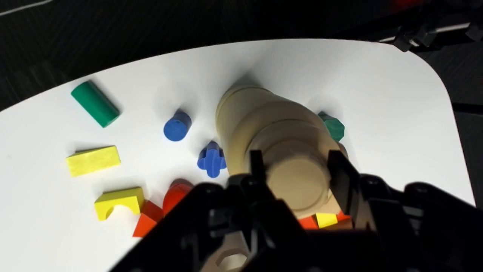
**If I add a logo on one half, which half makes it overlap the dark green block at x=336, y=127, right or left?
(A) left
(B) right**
B

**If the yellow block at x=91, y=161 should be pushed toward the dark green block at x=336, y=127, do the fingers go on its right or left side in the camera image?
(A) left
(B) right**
A

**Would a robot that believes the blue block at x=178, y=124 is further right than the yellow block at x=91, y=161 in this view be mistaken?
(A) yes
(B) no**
B

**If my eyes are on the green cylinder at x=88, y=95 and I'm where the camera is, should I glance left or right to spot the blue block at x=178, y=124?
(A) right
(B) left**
A

